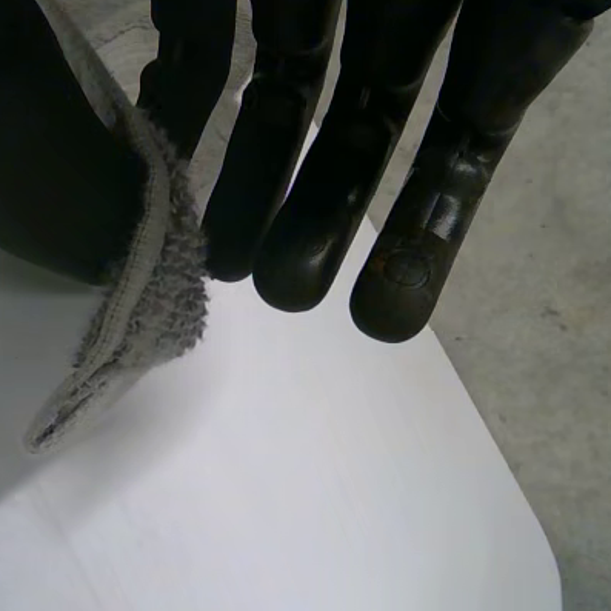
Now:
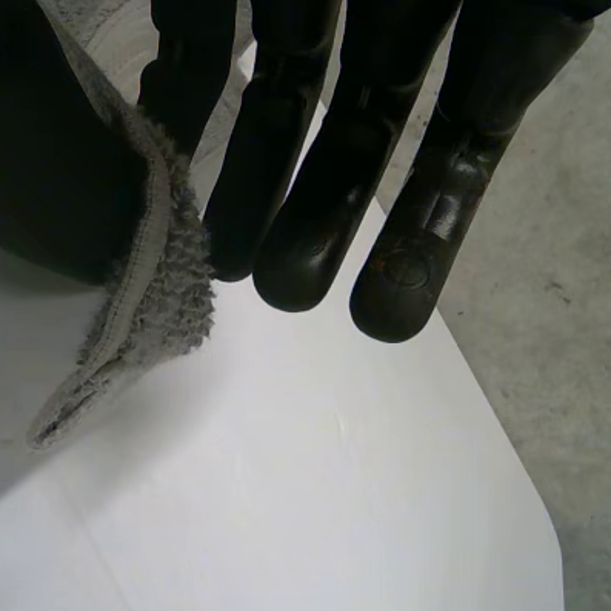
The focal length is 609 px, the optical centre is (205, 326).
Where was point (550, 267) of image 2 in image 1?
[546, 294]
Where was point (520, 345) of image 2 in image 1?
[518, 371]
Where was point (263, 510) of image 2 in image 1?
[261, 551]
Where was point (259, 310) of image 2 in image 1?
[257, 349]
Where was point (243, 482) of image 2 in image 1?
[242, 524]
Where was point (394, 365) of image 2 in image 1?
[392, 395]
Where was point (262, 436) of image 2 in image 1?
[260, 477]
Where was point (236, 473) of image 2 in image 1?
[234, 515]
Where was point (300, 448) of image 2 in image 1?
[298, 487]
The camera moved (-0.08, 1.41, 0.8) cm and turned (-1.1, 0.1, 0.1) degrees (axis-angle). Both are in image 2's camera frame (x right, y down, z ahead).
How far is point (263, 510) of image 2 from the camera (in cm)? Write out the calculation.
Match in image 1: (261, 551)
Lens distortion: small
Without the rotation = (261, 551) rotated by (1.1, -0.1, -0.1) degrees = (260, 538)
Parallax in y = 538 − 510 = 28 px
Pixels from centre = 538 − 326 = 212 px
Depth = (focal length × move down − pixels from centre × move ahead) ÷ parallax = (609 × 1.41 − 212 × 0.8) ÷ 28 = (858.69 − 169.6) ÷ 28 = 689.09 ÷ 28 = 24.6 cm
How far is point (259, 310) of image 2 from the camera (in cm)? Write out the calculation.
Match in image 1: (257, 349)
Lens distortion: small
Without the rotation = (257, 349) rotated by (1.1, -0.1, -0.1) degrees = (256, 337)
Parallax in y = 337 − 310 = 27 px
Pixels from centre = 337 − 326 = 11 px
Depth = (focal length × move down − pixels from centre × move ahead) ÷ parallax = (609 × 1.41 − 11 × 0.8) ÷ 27 = (858.69 − 8.8) ÷ 27 = 849.89 ÷ 27 = 31.5 cm
